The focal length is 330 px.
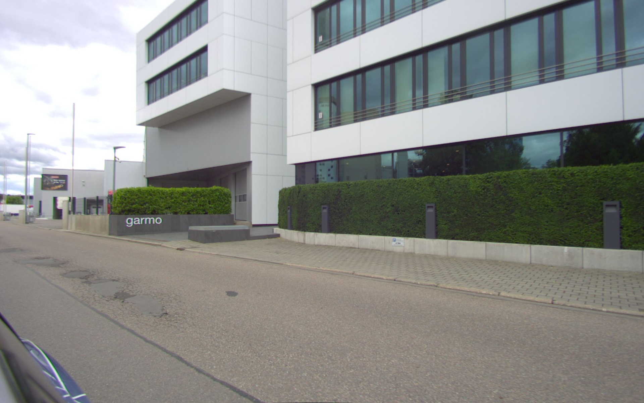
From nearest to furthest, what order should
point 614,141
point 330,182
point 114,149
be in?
point 330,182, point 114,149, point 614,141

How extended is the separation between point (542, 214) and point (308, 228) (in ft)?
25.2

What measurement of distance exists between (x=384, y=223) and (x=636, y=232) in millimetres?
5859

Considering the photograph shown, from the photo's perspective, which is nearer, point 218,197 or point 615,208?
point 615,208

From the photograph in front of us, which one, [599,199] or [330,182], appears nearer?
[599,199]

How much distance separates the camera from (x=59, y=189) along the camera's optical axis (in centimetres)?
6618

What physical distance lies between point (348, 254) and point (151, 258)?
241 inches

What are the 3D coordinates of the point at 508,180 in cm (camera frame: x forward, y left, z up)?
(849, -485, 49)

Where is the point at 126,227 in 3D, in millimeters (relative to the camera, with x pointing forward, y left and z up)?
(17798, 10101, -1399)

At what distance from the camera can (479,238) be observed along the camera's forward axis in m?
8.90

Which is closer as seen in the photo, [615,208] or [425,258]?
[615,208]

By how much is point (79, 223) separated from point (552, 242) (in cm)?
2560

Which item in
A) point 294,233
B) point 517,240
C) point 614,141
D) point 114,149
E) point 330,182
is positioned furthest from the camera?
point 614,141

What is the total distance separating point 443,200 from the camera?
9501 mm

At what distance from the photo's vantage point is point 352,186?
11.7 metres

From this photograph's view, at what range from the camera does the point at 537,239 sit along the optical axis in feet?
26.4

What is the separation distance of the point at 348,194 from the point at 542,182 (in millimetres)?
5684

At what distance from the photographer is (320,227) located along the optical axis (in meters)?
12.6

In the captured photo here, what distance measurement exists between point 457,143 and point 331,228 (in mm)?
5217

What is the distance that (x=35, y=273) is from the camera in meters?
7.92

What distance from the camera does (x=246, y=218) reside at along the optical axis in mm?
21954

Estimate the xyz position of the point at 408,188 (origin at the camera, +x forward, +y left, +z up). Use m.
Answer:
(10.29, -2.80, 0.37)

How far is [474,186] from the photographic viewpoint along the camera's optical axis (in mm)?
8965
